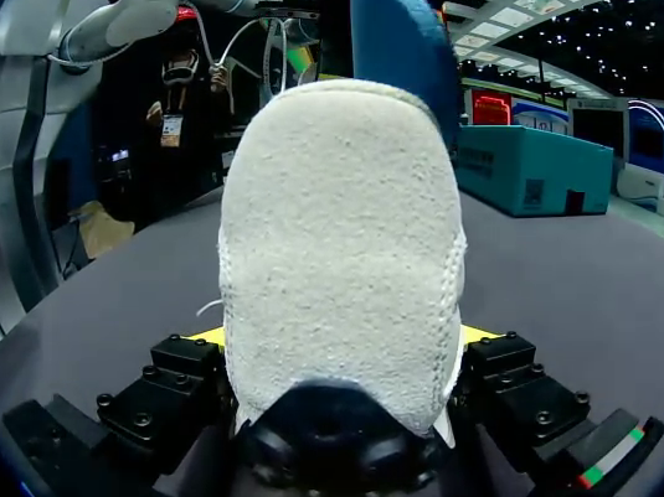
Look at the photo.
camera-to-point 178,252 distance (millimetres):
284
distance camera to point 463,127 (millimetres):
462
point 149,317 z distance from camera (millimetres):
166
